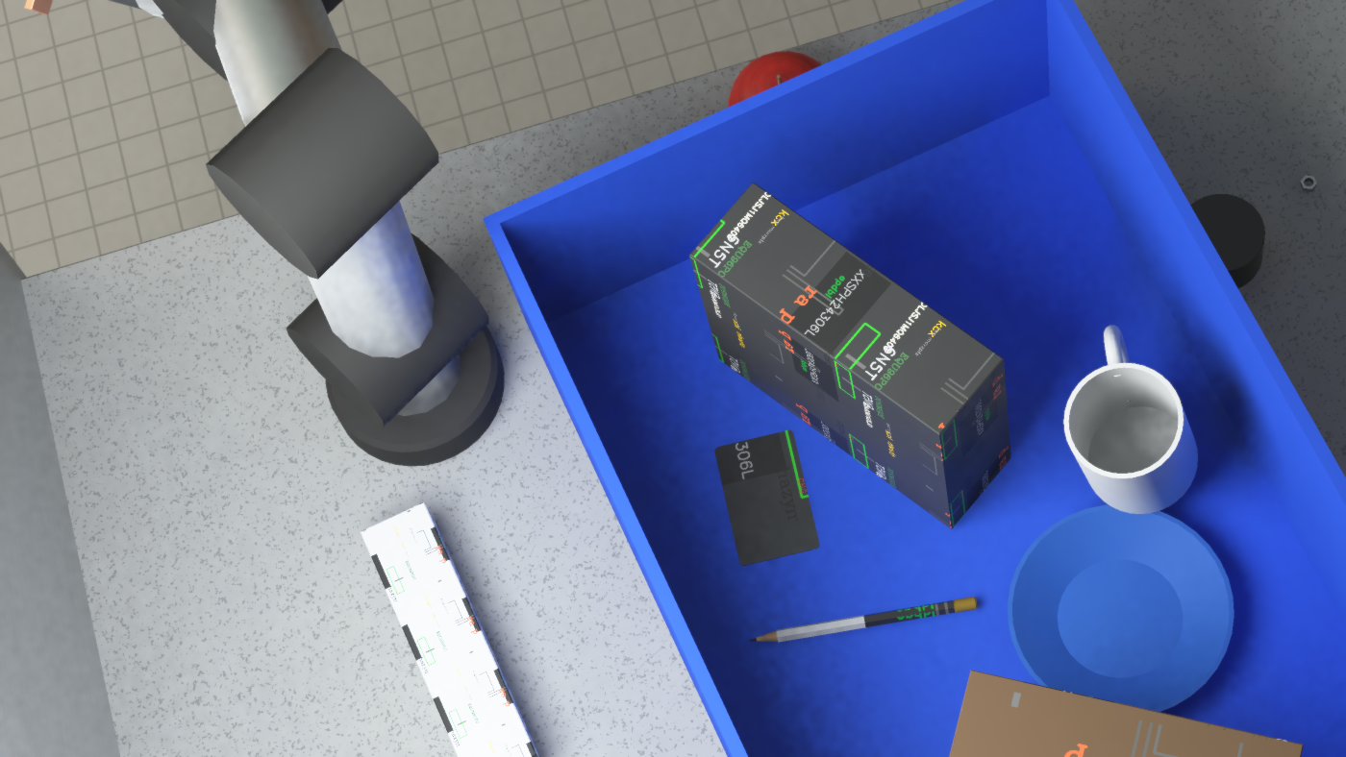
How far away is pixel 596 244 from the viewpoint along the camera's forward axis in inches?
84.72

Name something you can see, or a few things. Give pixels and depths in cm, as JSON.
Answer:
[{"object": "box", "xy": [854, 354], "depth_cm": 199.9}, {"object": "mug", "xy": [1131, 433], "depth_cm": 210.7}]

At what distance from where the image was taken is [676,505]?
2.16 m

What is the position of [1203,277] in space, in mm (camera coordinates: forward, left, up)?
(2030, -330, 63)

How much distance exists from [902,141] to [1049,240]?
12.0 cm

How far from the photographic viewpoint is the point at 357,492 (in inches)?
86.50

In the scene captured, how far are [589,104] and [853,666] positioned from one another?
1.16 metres

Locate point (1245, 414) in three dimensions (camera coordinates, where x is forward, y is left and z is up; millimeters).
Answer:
(2087, -366, -23)

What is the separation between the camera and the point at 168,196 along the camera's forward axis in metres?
3.17

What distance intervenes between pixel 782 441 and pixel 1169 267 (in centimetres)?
28.0

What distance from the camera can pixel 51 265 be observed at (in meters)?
3.16

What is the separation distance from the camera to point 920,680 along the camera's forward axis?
6.879 feet

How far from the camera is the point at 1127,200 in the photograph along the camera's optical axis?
2.15 metres

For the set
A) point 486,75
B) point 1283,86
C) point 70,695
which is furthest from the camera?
point 486,75

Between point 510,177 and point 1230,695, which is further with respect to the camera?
point 510,177

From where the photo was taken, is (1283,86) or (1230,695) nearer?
(1230,695)

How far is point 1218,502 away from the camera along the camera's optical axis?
6.946 feet

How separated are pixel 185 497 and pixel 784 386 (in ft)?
1.37
